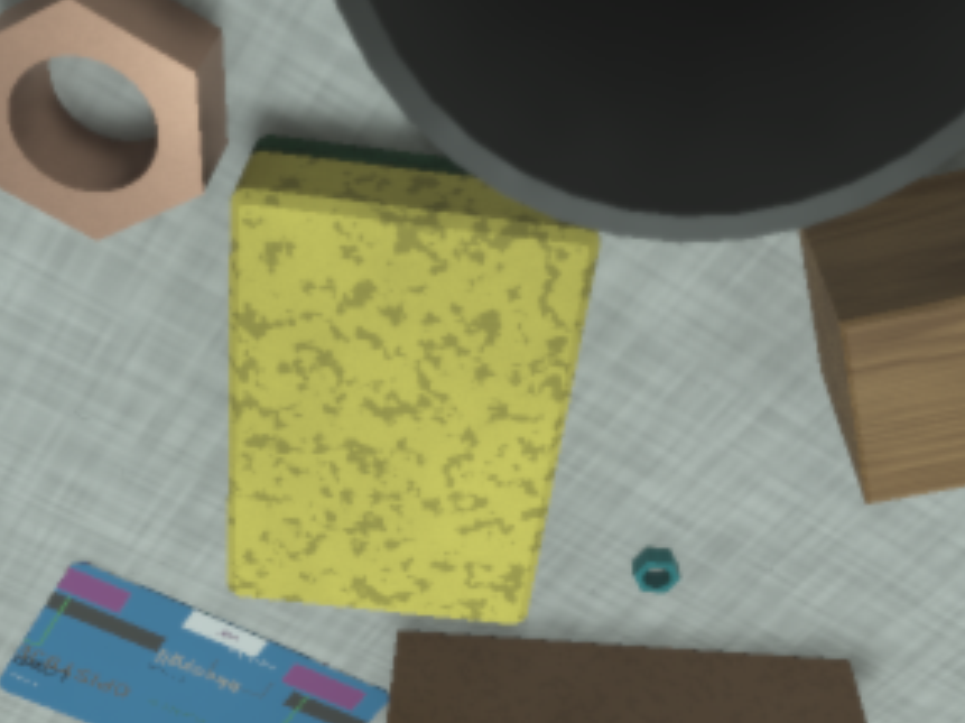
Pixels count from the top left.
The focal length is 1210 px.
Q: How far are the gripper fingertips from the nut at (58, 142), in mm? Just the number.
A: 161
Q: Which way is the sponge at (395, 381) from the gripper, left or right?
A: left
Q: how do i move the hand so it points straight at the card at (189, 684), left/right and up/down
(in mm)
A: left: 83; down: 173
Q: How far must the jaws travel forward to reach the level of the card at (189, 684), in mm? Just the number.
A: 149
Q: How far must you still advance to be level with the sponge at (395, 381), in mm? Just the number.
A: 122
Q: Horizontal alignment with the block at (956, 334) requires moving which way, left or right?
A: right
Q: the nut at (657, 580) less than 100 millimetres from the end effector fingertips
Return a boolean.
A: False
